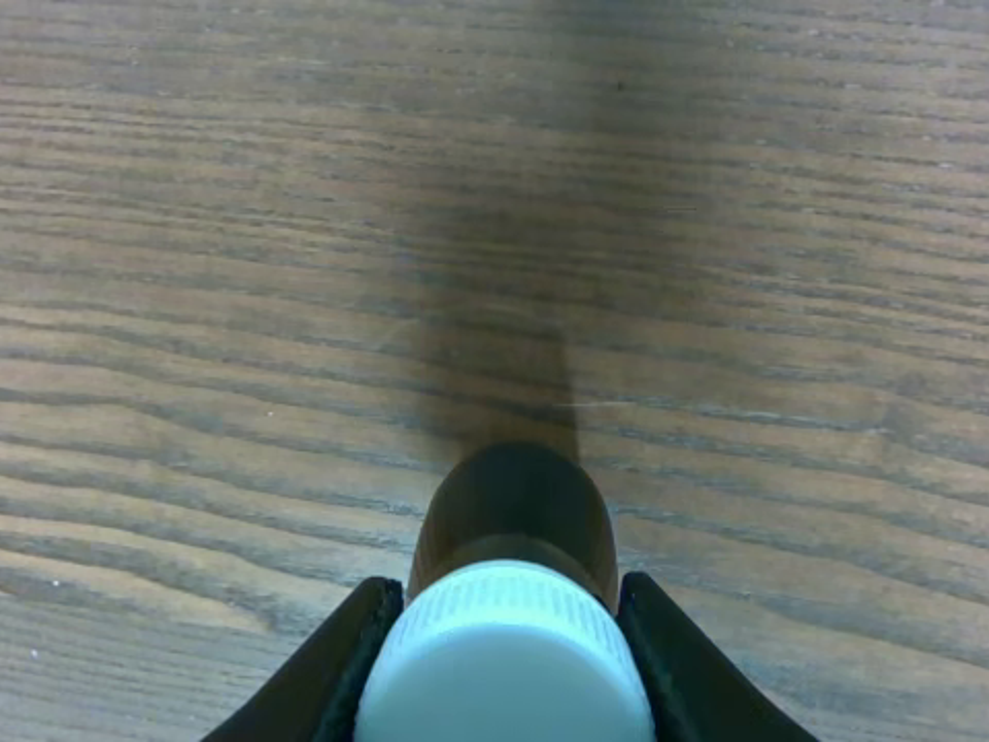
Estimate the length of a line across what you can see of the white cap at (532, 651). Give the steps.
Actual span ≈ 2.6 cm
Edges: (380, 651), (629, 651)
Span in pixels = 629 - 380 = 249 px
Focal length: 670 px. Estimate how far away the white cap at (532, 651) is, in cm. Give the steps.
Distance = focal length * actual span / span in pixels = 670 * 2.6 / 249 = 7.0 cm
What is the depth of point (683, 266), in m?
0.17
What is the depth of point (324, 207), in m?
0.18
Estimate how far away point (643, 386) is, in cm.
17.3
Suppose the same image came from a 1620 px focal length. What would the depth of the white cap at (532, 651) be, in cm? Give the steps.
Distance = focal length * actual span / span in pixels = 1620 * 2.6 / 249 = 16.9 cm
